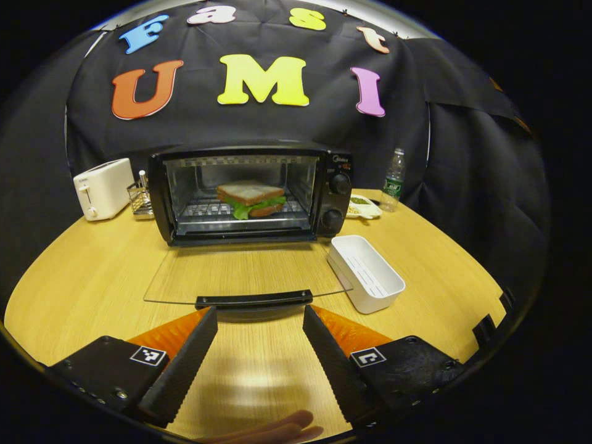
Which is at less depth: pixel (x=124, y=272) or pixel (x=206, y=305)? Format: JSON
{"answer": "pixel (x=206, y=305)"}
Find the empty white rectangular plastic tray and give the pixel. Format: JSON
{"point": [366, 272]}
Distance from camera: which is greater, the bread-and-lettuce sandwich or pixel (x=213, y=283)? Format: JSON
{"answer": "bread-and-lettuce sandwich"}
